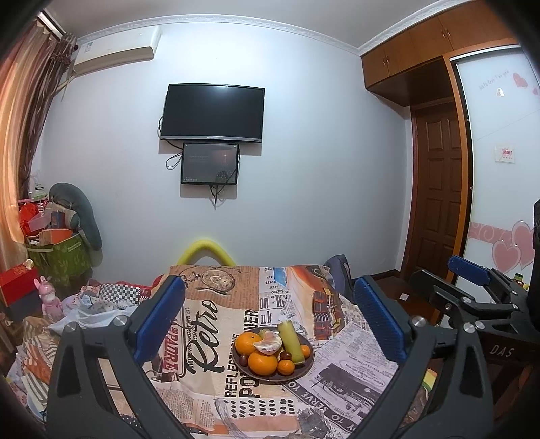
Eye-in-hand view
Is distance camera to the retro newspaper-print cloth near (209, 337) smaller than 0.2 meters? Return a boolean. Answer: False
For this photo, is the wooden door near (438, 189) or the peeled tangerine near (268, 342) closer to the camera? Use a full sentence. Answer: The nearer to the camera, of the wooden door near (438, 189) and the peeled tangerine near (268, 342), is the peeled tangerine.
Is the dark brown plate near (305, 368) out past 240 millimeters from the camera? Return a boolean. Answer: True
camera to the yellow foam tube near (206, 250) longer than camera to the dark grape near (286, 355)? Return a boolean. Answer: True
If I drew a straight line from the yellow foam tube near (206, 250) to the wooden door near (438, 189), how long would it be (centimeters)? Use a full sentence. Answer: The distance from the yellow foam tube near (206, 250) to the wooden door near (438, 189) is 222.1 centimeters.
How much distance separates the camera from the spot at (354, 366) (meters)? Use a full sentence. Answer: The spot at (354, 366) has a depth from the camera of 0.368 meters.
